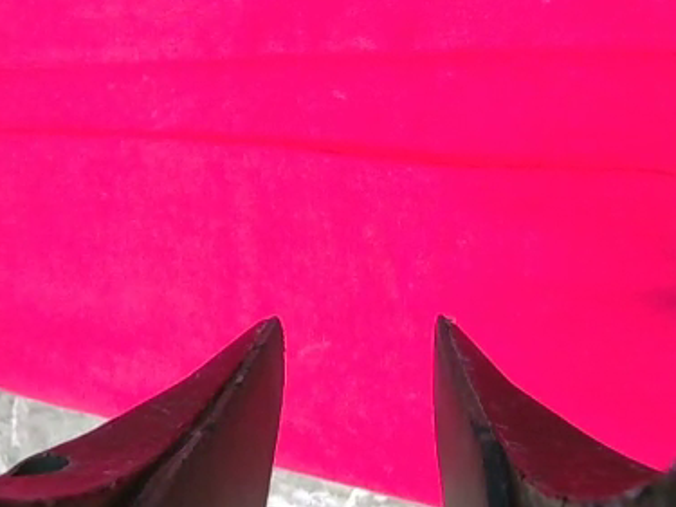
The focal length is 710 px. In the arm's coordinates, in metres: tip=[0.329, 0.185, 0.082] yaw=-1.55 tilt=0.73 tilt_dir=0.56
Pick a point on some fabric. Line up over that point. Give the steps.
Fabric: at (584, 91)
Going straight down, the gripper lands at: (460, 260)
Gap right in the image ≈ 0.033 m
Gap up in the image ≈ 0.048 m
Image right, in the arm's axes = (cos(yaw), sin(yaw)) = (cos(-1.55), sin(-1.55)) = (0.021, -1.000)
Image up, in the arm's axes = (-sin(yaw), cos(yaw)) = (1.000, 0.021)
Move = gap right × image right + gap up × image up = 0.033 × (0.021, -1.000) + 0.048 × (1.000, 0.021) = (0.049, -0.032) m
Target = tip + move = (0.329, 0.185) + (0.049, -0.032) = (0.378, 0.153) m
Length of the move = √(0.049² + (-0.032)²) = 0.059 m
Lined up before the move (within 0.02 m)? 0.059 ≥ 0.02, so no
